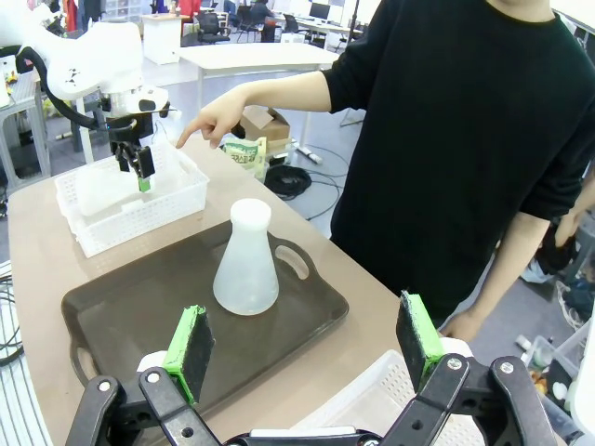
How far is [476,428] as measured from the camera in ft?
1.082

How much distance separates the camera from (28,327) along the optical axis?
40.3cm

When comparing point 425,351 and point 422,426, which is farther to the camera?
point 425,351

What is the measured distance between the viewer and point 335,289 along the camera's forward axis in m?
0.537

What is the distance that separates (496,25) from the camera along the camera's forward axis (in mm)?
337

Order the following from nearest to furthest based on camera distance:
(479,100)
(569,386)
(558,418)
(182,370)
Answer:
(182,370) < (479,100) < (558,418) < (569,386)

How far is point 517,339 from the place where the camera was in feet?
5.241

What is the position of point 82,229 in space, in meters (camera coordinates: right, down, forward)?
(-0.367, -0.002, 0.489)

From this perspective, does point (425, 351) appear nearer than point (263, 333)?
Yes

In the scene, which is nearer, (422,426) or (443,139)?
(422,426)

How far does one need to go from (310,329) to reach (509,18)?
0.545 meters

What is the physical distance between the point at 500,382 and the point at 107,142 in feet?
10.307

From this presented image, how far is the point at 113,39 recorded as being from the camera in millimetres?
427

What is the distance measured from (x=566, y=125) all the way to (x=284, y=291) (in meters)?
0.506

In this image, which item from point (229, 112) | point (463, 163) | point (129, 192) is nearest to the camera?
point (463, 163)

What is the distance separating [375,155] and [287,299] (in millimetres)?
292

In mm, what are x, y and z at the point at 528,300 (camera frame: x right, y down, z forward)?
(1578, 477, 1895)

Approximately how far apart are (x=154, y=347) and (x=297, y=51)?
232.5cm

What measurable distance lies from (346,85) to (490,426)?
2.060 ft

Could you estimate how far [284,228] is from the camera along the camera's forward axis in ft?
2.236

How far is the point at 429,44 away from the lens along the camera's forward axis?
1.378ft

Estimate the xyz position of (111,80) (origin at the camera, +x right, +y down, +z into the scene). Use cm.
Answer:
(-31.5, -25.4, 46.4)

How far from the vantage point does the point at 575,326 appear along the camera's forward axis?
5.192ft
